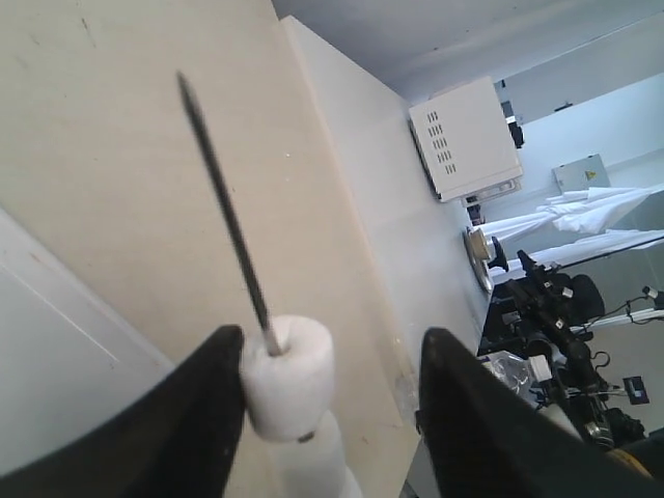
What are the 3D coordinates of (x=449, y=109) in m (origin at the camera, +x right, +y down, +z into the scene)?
(0.351, -0.342, 1.506)

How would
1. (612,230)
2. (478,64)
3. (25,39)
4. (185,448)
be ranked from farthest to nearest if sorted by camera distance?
(612,230), (478,64), (25,39), (185,448)

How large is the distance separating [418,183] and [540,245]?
2611mm

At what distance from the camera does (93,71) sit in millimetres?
378

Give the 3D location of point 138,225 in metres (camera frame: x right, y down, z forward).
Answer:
(-0.136, 0.000, 0.364)

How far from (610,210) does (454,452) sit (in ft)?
12.674

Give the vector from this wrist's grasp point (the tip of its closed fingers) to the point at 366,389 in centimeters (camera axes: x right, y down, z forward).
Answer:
(4.2, 16.6, 49.8)

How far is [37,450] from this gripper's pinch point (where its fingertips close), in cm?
20.4

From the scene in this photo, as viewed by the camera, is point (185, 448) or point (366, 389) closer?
point (185, 448)

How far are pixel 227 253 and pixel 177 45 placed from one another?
0.706 ft

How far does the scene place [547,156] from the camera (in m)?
5.314

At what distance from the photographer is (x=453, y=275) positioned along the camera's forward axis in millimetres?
1417

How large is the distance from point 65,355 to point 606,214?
148.62 inches

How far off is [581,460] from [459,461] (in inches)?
1.10

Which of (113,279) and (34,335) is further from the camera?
(113,279)

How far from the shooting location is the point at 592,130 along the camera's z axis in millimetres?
5149

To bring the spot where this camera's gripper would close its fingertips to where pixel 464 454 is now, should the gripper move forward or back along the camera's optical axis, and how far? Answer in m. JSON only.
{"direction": "back", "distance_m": 0.031}

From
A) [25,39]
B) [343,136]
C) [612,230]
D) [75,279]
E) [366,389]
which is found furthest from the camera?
[612,230]

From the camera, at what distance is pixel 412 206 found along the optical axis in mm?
1223

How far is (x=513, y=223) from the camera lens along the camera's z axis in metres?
3.541

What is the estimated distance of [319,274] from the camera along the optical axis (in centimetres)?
61.2

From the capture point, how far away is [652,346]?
4642 mm

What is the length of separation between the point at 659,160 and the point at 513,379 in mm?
5517

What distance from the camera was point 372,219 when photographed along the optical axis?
890 millimetres

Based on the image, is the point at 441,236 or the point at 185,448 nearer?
the point at 185,448

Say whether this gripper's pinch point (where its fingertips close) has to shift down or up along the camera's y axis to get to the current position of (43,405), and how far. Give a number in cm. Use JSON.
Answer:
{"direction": "down", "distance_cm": 5.7}

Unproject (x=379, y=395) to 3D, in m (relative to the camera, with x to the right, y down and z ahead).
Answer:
(0.062, 0.215, 0.646)
